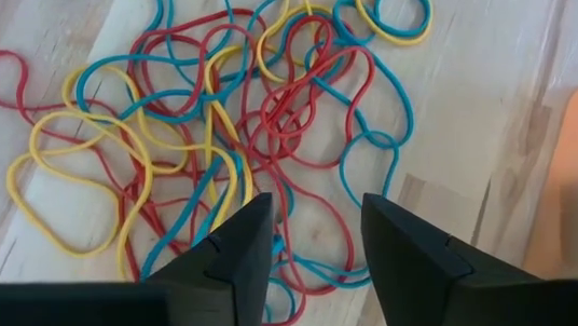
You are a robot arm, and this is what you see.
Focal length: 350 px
the point at (x=482, y=16) z distance from camera: 19.3 centimetres
depth of the point at (x=304, y=145): 18.2 centimetres
the point at (x=448, y=151) observed depth: 18.6 centimetres
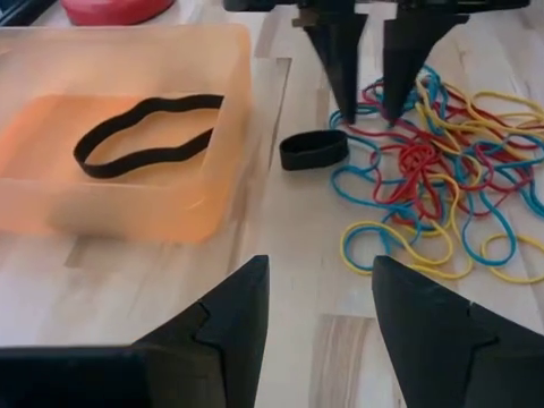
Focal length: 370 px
the point at (x=390, y=26) z distance from camera: 24.4 centimetres
depth of the point at (x=347, y=167): 28.5 centimetres
the point at (x=346, y=368) observed depth: 19.8 centimetres
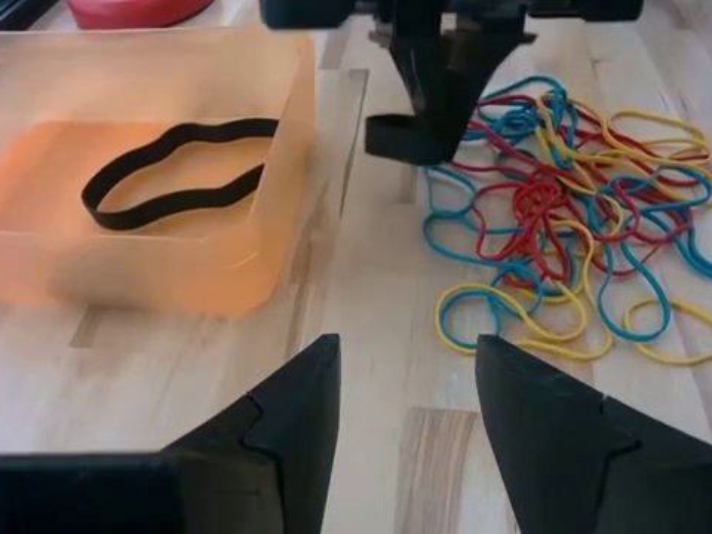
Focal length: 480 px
the point at (x=433, y=215) z distance from camera: 28.3 centimetres
depth of the point at (x=414, y=224): 28.3 centimetres
the point at (x=260, y=147) observed depth: 33.7 centimetres
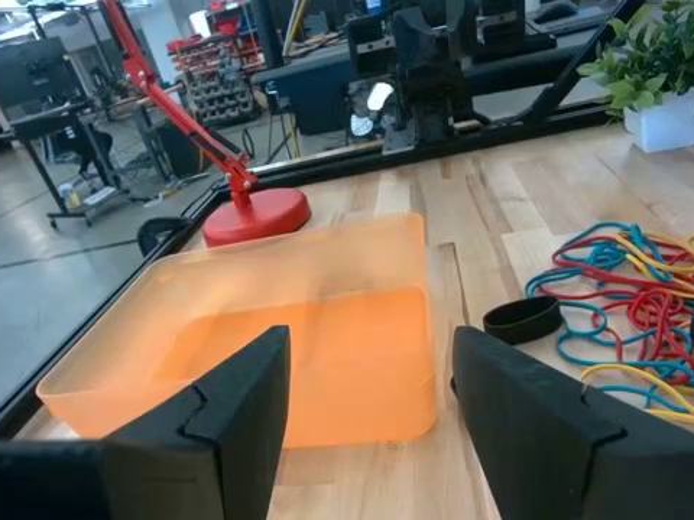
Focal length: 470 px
the point at (x=93, y=282) z distance from camera: 226.4 centimetres
depth of the point at (x=671, y=241): 29.6 centimetres
the point at (x=260, y=470) observed depth: 7.8 centimetres
